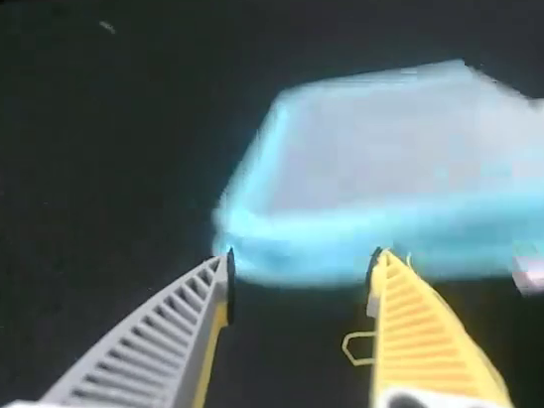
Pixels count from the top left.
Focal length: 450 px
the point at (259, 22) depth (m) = 0.376
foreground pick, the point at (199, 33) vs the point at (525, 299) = point at (525, 299)
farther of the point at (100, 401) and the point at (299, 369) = point at (299, 369)
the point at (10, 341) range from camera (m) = 0.264
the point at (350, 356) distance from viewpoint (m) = 0.255
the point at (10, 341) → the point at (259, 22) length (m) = 0.292
